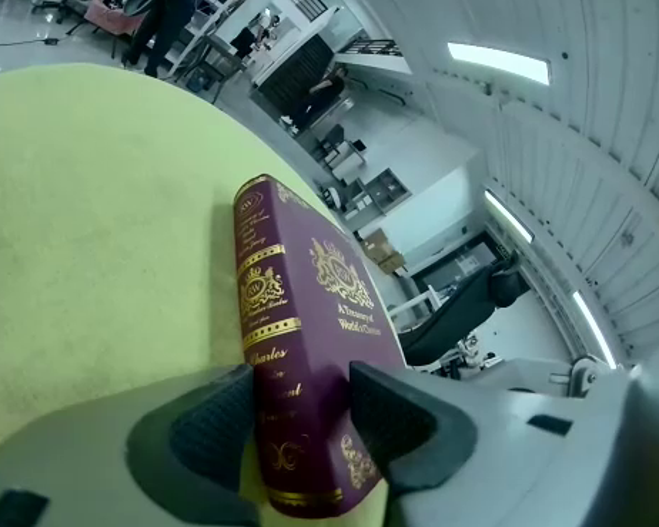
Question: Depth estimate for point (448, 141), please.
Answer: That's 343.6 centimeters.

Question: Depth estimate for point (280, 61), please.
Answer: That's 332.2 centimeters.

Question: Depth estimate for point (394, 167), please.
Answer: That's 398.1 centimeters.

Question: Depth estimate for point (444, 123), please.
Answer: That's 343.9 centimeters.

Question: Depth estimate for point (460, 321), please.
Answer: That's 82.5 centimeters.

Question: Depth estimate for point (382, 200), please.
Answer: That's 387.2 centimeters.

